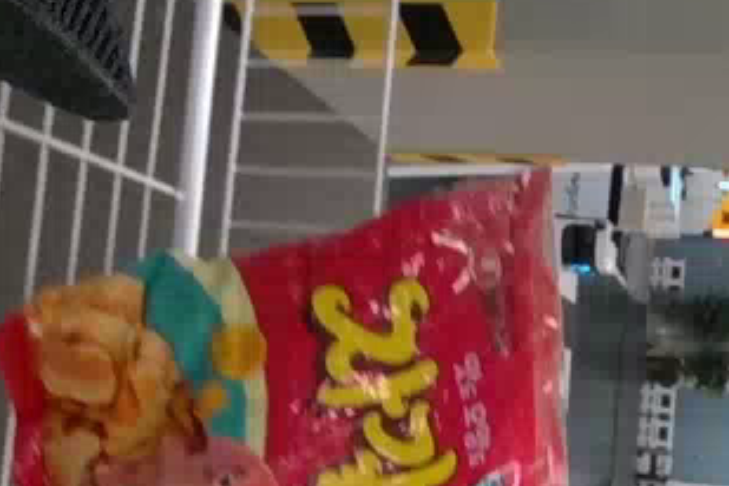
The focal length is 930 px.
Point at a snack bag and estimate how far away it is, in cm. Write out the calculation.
Position in the image: (336, 402)
Opposite edges: (15, 450), (560, 366)
Apparent size = sqrt((560 - 15)**2 + (450 - 366)**2) = 551 px
Actual size ~ 21.7 cm
Distance = focal length * actual size / apparent size = 930 * 21.7 / 551 = 36.6 cm
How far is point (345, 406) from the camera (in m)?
0.337
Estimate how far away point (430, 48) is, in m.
1.536
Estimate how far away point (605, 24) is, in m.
1.466
